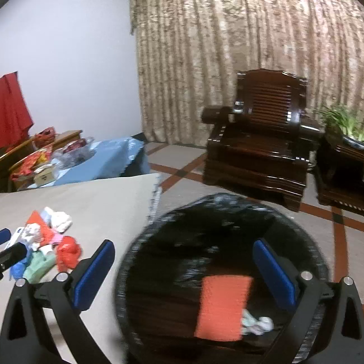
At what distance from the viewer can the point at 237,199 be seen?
336 mm

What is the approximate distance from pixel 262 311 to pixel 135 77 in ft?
9.407

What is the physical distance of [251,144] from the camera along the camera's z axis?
120.0 cm

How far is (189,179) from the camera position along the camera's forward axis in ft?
5.033

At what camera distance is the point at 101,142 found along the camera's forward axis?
1060 millimetres

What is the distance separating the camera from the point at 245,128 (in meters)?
1.540

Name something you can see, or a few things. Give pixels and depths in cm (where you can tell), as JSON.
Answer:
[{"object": "pale green glove", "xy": [40, 266]}, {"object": "black-lined trash bin", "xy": [315, 250], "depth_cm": 20.8}, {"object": "beige table", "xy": [99, 201], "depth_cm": 45.9}, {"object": "orange foam net", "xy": [223, 305]}, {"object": "dark wooden armchair", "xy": [262, 139], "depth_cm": 132.0}, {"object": "green plant", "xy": [363, 139]}]

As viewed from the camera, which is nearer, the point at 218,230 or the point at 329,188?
the point at 218,230

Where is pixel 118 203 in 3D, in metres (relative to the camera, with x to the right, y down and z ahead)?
(-0.173, 0.057, 0.448)

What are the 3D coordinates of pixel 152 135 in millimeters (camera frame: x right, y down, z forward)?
(-471, -740, 2637)

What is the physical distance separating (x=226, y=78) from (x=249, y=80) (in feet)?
1.180

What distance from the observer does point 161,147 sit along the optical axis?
238.3cm

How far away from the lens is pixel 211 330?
0.699ft

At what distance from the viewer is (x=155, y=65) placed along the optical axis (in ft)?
6.633

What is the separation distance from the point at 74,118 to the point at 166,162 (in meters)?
1.269

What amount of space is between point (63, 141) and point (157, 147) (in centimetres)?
137.9

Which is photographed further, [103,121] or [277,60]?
[103,121]

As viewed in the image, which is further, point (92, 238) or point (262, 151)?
point (262, 151)
